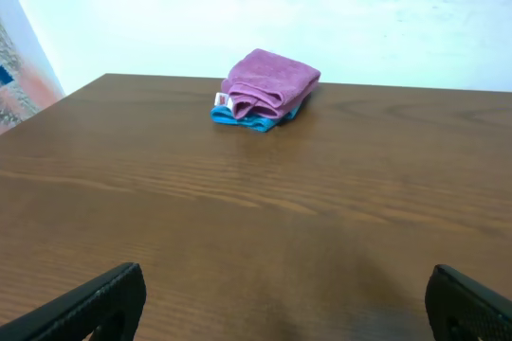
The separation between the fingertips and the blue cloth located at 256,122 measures 385 mm.
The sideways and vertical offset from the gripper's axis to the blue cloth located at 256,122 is 40 mm to the left and 66 mm down.
